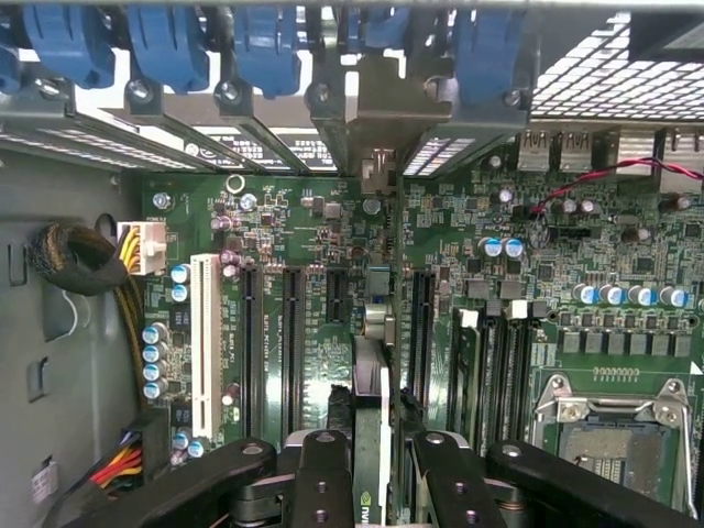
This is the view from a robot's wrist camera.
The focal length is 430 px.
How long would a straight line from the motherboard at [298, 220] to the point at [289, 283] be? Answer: roughly 3.0 cm
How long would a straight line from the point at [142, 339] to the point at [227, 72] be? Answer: roughly 16.3 cm
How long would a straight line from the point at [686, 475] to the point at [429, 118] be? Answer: roughly 23.2 cm
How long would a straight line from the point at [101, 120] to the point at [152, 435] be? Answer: roughly 15.2 cm
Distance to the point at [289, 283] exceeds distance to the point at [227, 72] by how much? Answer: roughly 11.6 cm
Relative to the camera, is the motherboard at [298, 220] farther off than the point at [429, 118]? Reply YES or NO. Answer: YES
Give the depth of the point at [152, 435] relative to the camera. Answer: roughly 20.2 cm
